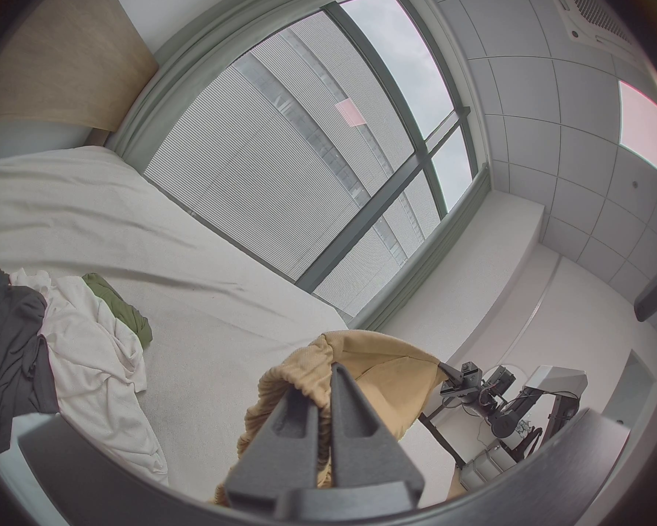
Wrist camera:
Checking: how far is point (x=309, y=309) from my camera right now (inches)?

roughly 45.4 in

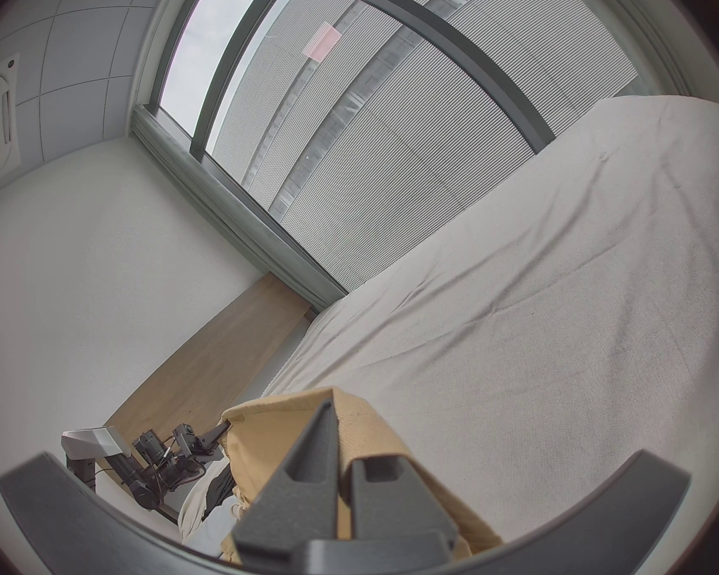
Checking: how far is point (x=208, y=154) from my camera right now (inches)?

roughly 50.3 in

